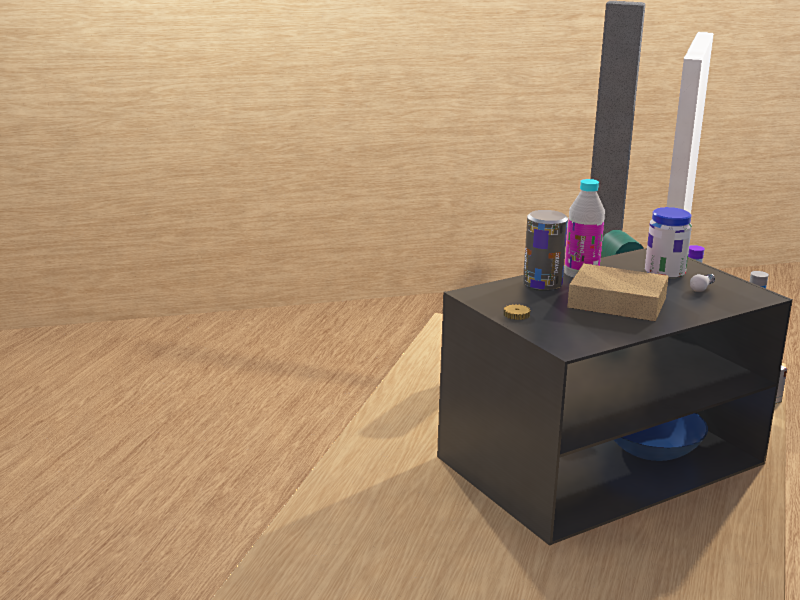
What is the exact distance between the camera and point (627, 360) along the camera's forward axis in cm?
193.4

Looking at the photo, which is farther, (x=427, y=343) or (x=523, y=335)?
(x=427, y=343)

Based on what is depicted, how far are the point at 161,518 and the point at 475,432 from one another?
1444mm

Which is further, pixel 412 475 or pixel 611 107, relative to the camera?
pixel 611 107

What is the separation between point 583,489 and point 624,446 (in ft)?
0.407

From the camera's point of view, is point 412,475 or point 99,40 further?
point 99,40

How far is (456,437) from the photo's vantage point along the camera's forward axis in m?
1.853

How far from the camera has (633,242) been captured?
6.923ft

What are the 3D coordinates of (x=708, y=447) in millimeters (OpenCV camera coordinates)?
(549, 263, 1961)

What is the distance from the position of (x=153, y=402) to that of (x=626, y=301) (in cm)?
222.4

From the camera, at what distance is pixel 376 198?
430.6 cm

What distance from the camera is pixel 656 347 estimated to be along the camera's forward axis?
1.988m

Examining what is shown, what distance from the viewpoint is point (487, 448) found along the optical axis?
177.8cm

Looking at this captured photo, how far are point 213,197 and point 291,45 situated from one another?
2.076 ft

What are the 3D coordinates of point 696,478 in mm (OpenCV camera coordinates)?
(501, 302, 1862)

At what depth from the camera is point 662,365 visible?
1.917 m

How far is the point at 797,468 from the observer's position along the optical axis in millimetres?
3281
